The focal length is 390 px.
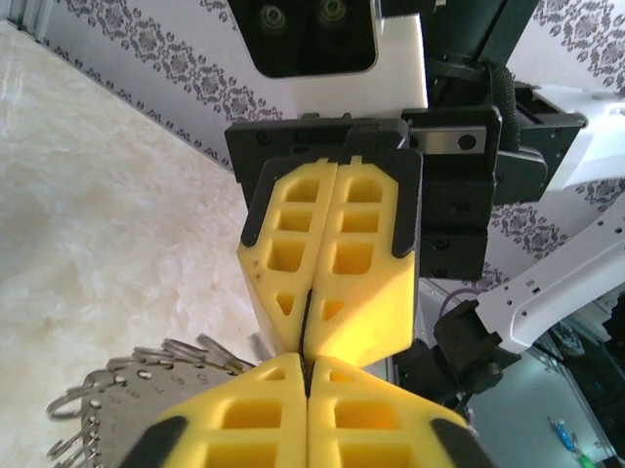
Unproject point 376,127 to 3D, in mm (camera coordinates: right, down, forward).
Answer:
(24, -38, 131)

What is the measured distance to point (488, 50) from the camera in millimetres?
193

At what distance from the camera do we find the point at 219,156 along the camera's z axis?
720mm

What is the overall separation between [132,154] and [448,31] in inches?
17.99

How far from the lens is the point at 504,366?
434 millimetres

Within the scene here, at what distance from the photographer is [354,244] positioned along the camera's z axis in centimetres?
10.5

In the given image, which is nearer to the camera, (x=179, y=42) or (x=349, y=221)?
(x=349, y=221)

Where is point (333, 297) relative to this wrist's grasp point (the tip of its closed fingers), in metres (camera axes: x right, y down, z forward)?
(0.006, -0.019, 0.003)

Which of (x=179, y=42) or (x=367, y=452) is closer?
(x=367, y=452)

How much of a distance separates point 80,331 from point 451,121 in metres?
0.321

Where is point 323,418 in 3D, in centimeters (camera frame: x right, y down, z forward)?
(0.3, 3.1, 6.5)

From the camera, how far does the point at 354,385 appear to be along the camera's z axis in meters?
0.076

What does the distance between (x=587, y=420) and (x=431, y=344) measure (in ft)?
1.460

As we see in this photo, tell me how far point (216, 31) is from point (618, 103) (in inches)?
21.93

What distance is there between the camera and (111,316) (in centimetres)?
34.1

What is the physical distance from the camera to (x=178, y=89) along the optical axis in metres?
0.665

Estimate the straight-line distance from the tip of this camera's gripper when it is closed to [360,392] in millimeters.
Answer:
23

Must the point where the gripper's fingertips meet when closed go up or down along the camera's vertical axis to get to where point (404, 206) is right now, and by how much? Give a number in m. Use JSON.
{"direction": "up", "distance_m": 0.043}

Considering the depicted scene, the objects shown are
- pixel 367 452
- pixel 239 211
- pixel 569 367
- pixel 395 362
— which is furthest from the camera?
pixel 569 367

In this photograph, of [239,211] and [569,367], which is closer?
[239,211]

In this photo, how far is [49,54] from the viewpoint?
568 millimetres

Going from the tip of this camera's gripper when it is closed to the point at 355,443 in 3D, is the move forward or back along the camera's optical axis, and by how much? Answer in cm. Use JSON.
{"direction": "back", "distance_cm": 3.4}

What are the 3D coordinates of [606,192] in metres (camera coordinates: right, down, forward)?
(0.529, -0.079, 0.667)

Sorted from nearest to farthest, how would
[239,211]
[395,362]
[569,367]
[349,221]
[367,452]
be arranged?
1. [367,452]
2. [349,221]
3. [395,362]
4. [239,211]
5. [569,367]

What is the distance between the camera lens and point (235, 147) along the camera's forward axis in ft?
0.502

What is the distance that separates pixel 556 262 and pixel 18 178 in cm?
56.4
